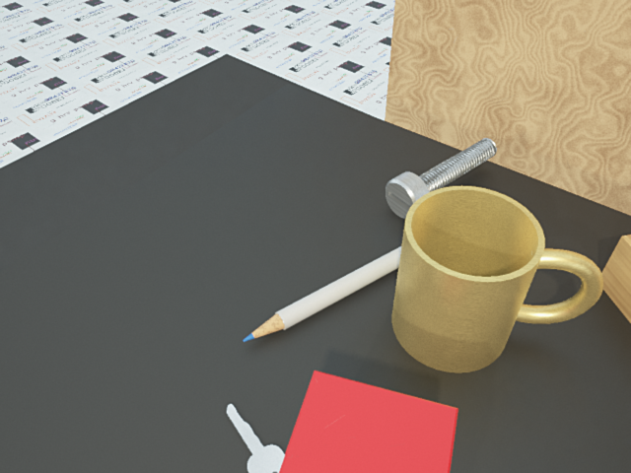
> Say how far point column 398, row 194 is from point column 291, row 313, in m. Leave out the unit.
0.117
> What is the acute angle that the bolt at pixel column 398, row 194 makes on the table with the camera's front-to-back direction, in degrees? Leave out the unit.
52
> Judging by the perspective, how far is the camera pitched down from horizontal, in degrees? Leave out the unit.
45
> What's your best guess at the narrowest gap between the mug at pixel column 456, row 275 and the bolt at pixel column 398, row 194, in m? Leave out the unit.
0.048
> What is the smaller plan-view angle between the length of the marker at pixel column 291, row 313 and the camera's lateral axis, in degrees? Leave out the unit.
34
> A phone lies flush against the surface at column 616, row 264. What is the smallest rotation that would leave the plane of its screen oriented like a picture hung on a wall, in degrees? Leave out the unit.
0
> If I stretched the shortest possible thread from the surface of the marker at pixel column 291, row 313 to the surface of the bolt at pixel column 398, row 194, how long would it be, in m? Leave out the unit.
0.019
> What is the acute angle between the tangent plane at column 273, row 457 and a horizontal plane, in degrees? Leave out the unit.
0
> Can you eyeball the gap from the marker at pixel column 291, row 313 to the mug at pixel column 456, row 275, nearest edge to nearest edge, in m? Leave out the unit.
0.014
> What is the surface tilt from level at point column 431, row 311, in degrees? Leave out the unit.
90
